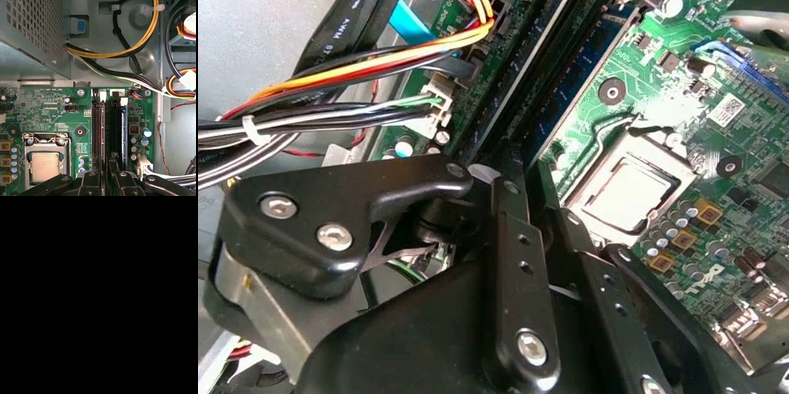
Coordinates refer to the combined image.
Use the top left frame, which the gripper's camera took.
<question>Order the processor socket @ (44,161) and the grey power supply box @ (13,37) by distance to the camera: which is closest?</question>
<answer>grey power supply box</answer>
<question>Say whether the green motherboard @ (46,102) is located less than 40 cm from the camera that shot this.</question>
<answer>Yep.</answer>
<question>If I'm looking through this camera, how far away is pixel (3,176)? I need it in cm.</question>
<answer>17.1</answer>
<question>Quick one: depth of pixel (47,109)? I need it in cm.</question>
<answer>17.9</answer>
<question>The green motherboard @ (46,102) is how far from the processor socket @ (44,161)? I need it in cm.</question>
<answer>6.4</answer>
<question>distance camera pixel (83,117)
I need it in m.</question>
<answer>0.178</answer>
